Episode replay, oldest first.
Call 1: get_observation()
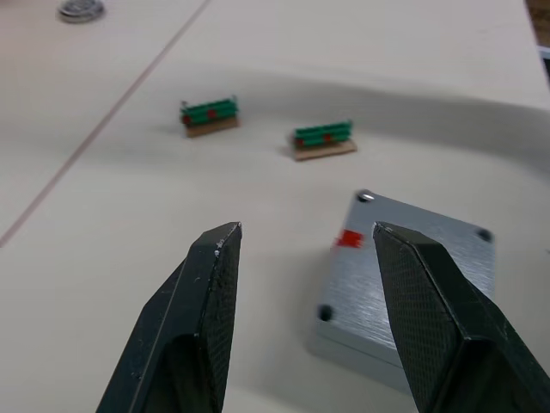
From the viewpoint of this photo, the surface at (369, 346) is 140mm away.
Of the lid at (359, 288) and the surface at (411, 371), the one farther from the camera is the lid at (359, 288).
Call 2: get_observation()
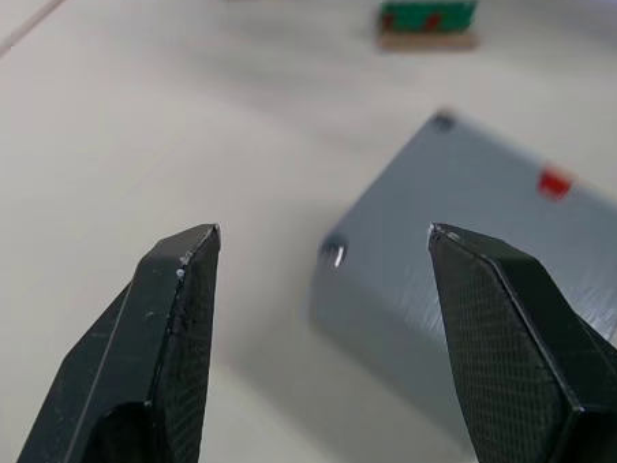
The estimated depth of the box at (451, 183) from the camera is 173mm.
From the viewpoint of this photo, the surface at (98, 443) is 55mm away.
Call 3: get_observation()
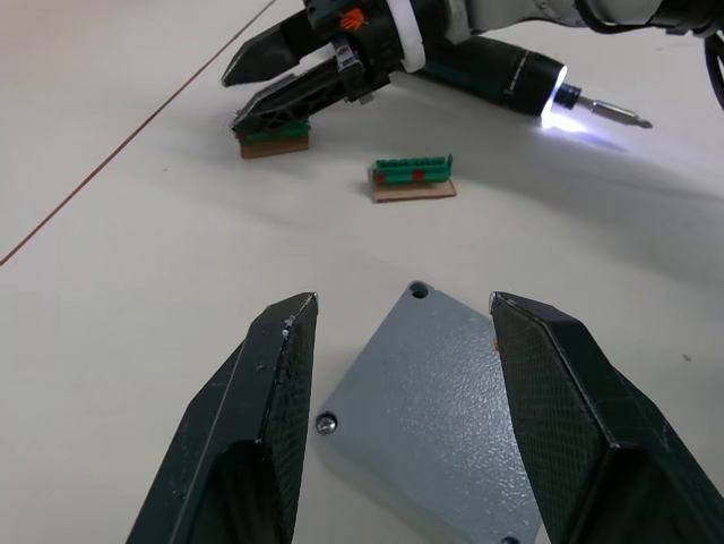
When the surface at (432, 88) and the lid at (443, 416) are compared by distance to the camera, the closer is the lid at (443, 416).
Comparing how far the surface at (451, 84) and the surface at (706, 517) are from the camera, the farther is the surface at (451, 84).
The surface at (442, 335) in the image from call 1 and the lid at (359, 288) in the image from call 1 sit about 90mm from each other.
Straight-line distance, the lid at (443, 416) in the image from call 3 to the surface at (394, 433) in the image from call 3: 18mm.
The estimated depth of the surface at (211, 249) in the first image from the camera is 74mm.
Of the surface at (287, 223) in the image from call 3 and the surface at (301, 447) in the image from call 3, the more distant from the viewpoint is the surface at (287, 223) in the image from call 3.
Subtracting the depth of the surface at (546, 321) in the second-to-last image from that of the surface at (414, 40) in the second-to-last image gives 219mm.
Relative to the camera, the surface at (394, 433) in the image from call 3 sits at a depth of 146mm.
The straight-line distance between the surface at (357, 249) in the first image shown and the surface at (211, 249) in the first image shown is 104mm.
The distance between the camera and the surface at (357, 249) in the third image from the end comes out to 162mm.
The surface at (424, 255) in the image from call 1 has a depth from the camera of 72mm.
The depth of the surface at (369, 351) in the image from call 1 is 143mm.
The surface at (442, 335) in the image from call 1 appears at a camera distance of 61mm.
